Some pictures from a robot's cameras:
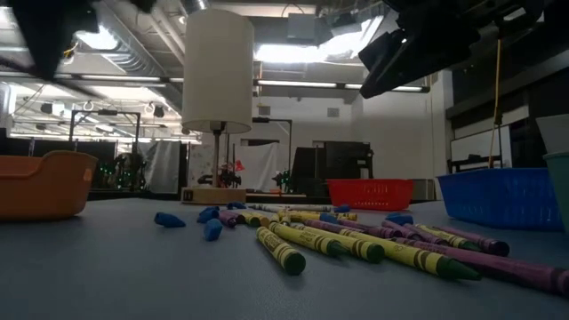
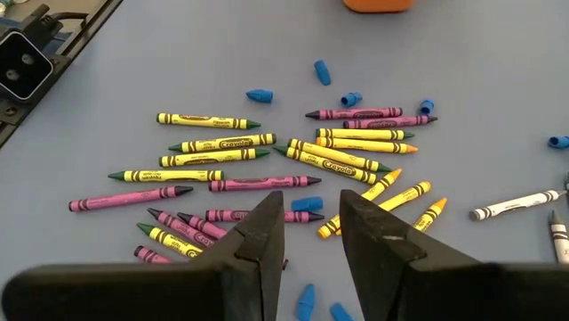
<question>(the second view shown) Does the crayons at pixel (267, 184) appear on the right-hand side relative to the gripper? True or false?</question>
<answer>false</answer>
